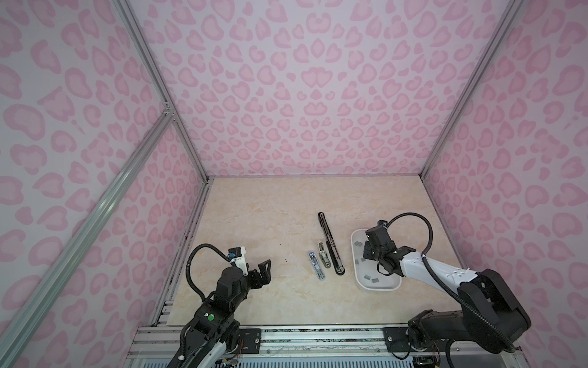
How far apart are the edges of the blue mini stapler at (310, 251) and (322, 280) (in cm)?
11.7
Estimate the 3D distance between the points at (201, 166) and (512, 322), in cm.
126.0
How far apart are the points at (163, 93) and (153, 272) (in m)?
0.687
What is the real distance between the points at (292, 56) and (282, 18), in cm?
11.3
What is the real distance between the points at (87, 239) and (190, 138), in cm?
63.8
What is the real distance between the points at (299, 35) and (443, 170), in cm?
87.3
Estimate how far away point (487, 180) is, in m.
0.859
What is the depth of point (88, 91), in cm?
61.4
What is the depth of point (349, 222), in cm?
104.5
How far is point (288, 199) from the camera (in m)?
1.140
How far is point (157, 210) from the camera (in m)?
0.901
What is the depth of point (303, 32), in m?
0.783
